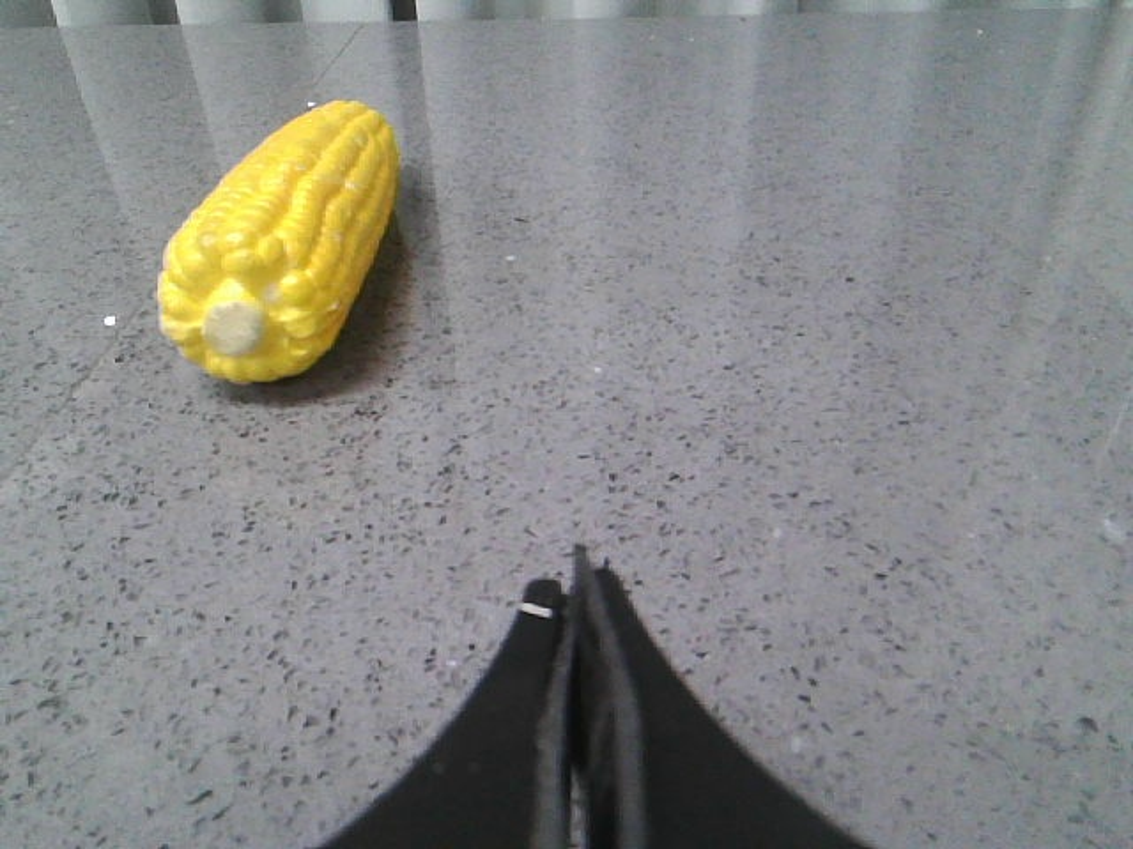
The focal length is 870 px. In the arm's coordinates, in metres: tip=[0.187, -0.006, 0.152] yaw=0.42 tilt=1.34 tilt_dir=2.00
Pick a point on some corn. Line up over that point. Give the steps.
Corn: at (282, 237)
Where the gripper would land: (597, 830)
Gap right in the picture ≈ -0.073 m
Gap up in the picture ≈ 0.130 m
Picture right, in the arm's axes = (cos(yaw), sin(yaw)) = (cos(0.42), sin(0.42)) = (0.913, 0.408)
Picture up, in the arm's axes = (-sin(yaw), cos(yaw)) = (-0.408, 0.913)
Move = gap right * picture right + gap up * picture up = -0.073 * (0.913, 0.408) + 0.130 * (-0.408, 0.913) = (-0.120, 0.089) m
New position = tip + move = (0.187, -0.006) + (-0.120, 0.089) = (0.067, 0.083) m
Distance to move = sqrt((-0.120)^2 + 0.089^2) = 0.149 m
Lined up to begin with (within 0.02 m)? 0.149 >= 0.02, so no
